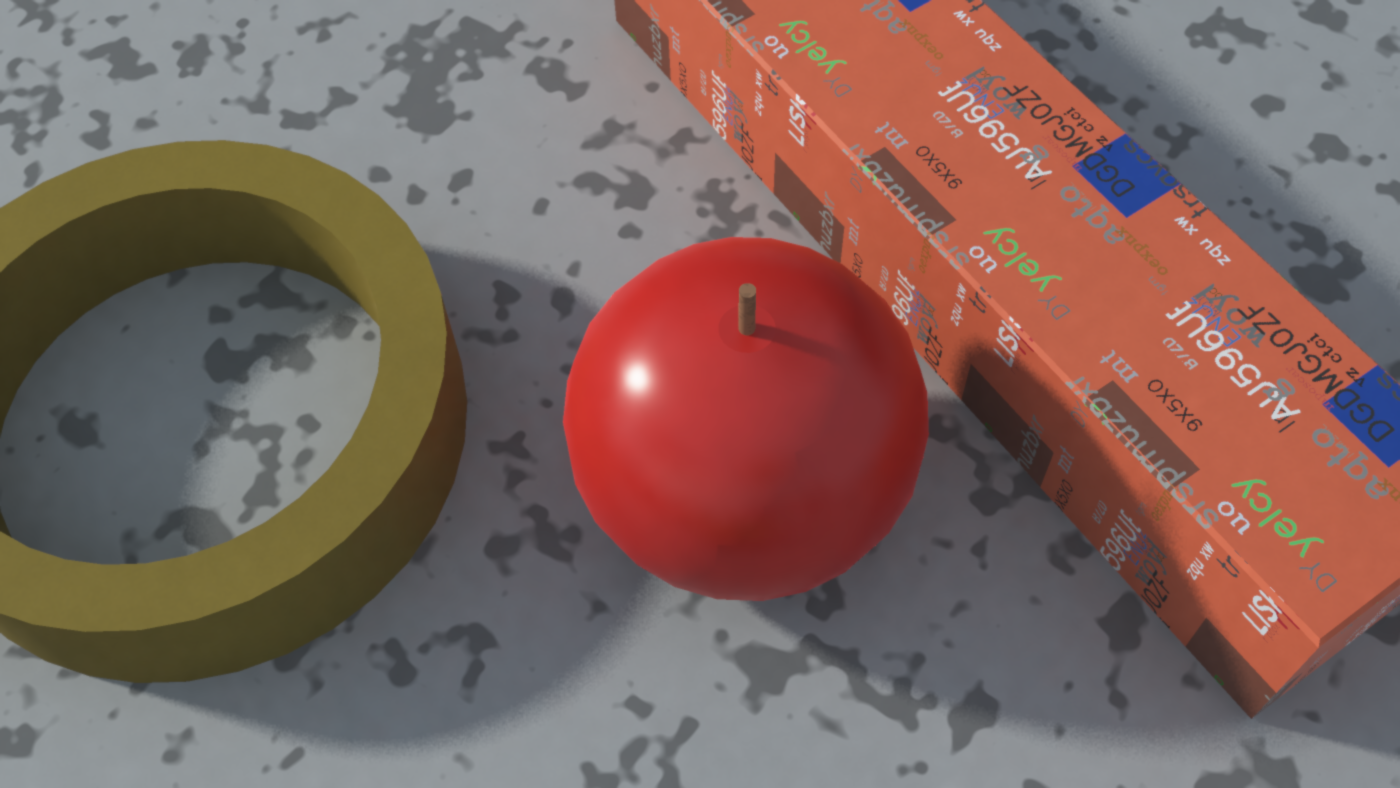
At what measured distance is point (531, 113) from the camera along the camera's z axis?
12.59 inches

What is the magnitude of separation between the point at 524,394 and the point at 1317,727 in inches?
5.91

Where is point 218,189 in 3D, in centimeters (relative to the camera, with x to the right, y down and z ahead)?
(-8.9, -3.8, 28.1)

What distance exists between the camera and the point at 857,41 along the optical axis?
0.282 m

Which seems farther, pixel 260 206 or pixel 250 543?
pixel 260 206

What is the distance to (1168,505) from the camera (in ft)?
0.778

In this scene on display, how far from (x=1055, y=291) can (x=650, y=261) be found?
0.084 metres

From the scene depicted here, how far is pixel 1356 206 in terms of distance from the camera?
304 mm

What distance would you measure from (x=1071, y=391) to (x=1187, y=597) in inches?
1.54

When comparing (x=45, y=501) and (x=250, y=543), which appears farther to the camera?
(x=45, y=501)

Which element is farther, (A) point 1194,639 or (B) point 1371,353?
(B) point 1371,353

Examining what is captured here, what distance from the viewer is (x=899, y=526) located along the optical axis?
0.270 meters

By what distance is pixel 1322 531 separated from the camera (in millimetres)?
230

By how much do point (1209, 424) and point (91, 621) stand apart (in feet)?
0.588

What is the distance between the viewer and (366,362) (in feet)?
0.950

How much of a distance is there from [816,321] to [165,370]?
0.135 metres

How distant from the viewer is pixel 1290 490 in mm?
234

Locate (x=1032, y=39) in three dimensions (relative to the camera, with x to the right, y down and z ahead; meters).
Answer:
(0.072, -0.077, 0.328)

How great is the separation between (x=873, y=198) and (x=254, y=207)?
0.379 ft

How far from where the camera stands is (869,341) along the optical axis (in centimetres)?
23.1

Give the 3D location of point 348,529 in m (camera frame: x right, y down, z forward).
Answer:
(-0.057, 0.022, 0.245)
